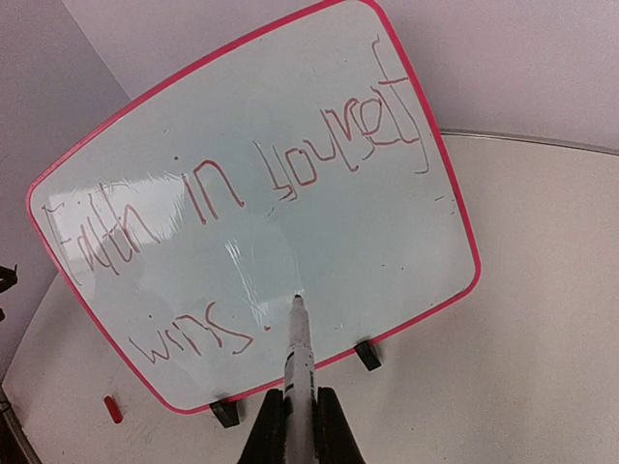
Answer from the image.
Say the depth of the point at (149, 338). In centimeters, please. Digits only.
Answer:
27.6
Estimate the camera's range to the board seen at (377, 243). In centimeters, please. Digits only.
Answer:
25.9
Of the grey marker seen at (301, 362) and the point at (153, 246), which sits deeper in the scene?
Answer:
point at (153, 246)
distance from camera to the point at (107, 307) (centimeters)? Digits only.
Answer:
26.4
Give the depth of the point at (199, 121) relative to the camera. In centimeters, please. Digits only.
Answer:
22.1
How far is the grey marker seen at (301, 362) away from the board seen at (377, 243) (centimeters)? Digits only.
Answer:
17.2
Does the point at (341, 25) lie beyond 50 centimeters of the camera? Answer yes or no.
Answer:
No
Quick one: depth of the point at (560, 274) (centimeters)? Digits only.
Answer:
27.7
